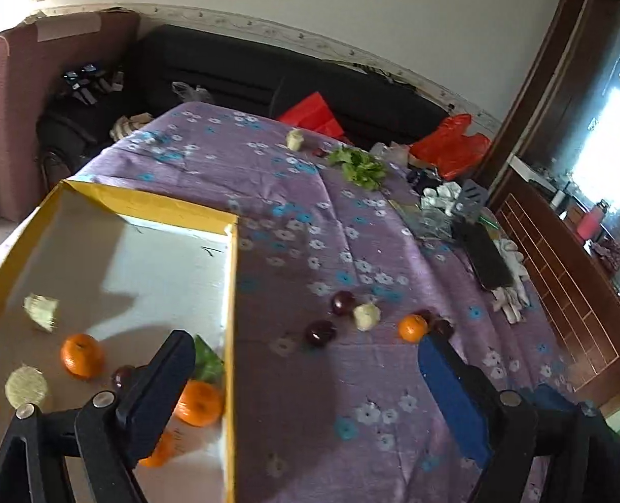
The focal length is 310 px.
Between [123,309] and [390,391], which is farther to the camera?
[390,391]

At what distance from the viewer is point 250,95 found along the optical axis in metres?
1.378

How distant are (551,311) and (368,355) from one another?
1.047m

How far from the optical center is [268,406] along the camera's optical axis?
0.246 meters

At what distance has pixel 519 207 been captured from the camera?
1227 millimetres

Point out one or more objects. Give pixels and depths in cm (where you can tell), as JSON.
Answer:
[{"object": "bench", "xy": [350, 454], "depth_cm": 23.2}, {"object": "yellow tray", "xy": [226, 312]}]

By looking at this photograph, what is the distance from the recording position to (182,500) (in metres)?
0.158

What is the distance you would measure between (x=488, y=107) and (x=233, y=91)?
1.565 meters

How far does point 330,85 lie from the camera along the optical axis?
1401mm

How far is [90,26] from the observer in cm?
87.4

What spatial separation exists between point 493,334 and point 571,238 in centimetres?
88.9

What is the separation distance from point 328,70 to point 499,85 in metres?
1.137

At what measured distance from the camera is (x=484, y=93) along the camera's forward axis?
1.568 metres

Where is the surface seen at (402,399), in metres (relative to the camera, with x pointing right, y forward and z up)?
(0.097, 0.292, -0.156)

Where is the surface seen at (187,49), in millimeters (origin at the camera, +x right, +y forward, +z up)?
(-620, 1247, 1022)

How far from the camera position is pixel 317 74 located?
1378 millimetres

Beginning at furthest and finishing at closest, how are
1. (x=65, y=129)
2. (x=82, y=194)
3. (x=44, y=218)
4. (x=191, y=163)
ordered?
(x=65, y=129) → (x=191, y=163) → (x=82, y=194) → (x=44, y=218)

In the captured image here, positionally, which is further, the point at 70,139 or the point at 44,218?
the point at 70,139
